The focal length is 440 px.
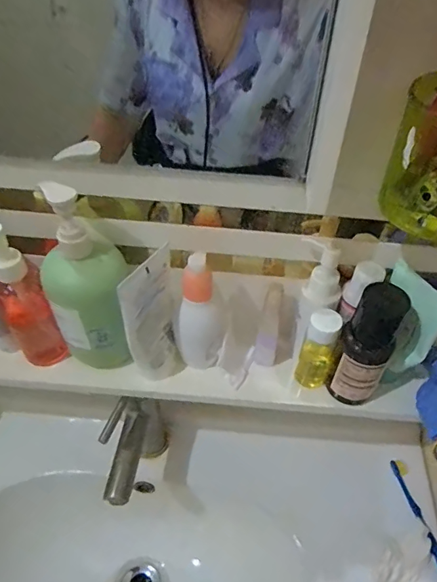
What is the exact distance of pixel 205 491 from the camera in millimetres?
640

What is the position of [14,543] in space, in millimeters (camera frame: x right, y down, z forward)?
(-285, 354, 594)

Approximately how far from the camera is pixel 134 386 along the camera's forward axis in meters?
0.470

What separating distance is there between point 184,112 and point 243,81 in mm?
115

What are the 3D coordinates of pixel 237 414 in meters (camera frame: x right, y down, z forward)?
(0.030, 0.191, 0.656)

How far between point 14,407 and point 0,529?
172mm

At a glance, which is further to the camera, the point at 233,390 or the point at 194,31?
the point at 194,31

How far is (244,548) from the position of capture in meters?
0.610

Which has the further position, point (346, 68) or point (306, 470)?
point (306, 470)

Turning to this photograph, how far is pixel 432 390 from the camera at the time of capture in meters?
0.411

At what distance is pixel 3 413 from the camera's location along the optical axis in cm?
67.0

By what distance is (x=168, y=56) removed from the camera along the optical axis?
75.0cm

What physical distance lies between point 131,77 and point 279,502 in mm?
767

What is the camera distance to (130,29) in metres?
0.801

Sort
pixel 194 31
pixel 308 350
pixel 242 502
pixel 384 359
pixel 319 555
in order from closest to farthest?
pixel 384 359
pixel 308 350
pixel 319 555
pixel 242 502
pixel 194 31

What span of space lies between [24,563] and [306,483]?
414 mm

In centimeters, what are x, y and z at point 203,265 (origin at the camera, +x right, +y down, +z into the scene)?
(-1.4, -2.4, 43.8)

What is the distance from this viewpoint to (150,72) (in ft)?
2.621

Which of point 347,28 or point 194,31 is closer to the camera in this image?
point 347,28

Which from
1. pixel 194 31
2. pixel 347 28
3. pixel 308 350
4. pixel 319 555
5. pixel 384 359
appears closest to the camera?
pixel 347 28

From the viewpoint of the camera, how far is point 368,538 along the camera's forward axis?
0.558 m

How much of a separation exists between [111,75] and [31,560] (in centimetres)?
82.3

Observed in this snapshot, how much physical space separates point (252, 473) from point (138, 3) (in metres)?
0.786
